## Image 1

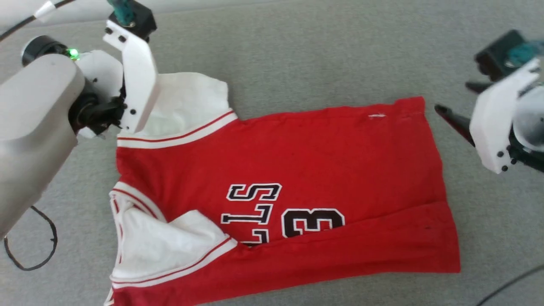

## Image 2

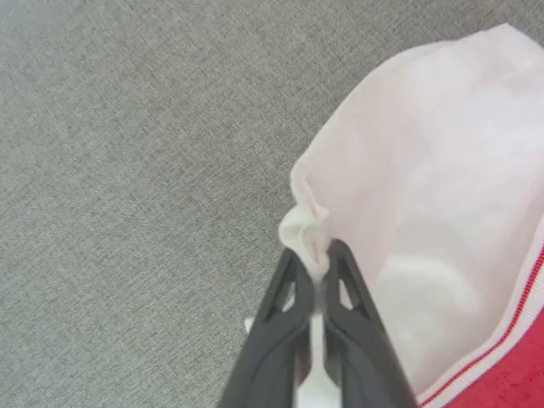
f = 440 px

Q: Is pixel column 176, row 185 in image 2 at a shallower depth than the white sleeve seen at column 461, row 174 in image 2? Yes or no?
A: no
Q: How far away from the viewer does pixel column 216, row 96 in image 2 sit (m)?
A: 0.18 m
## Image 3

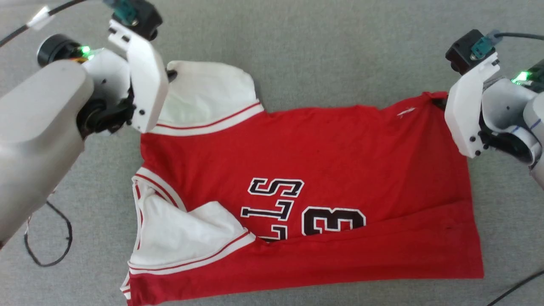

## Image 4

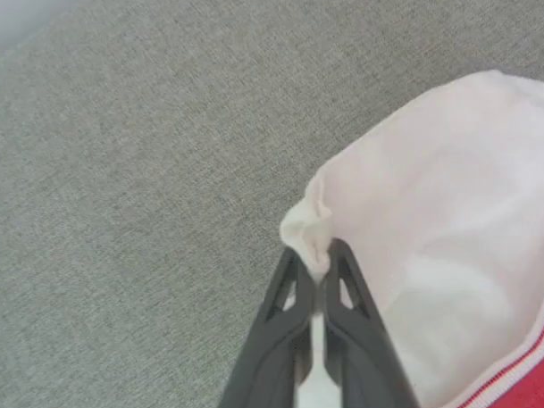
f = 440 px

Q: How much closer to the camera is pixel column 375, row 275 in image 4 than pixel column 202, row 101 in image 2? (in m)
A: 0.04 m
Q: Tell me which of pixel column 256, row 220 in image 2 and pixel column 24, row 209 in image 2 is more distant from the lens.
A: pixel column 24, row 209 in image 2
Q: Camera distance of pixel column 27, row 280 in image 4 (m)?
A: 0.19 m
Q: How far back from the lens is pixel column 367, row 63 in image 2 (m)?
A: 0.17 m
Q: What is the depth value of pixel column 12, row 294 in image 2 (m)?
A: 0.20 m
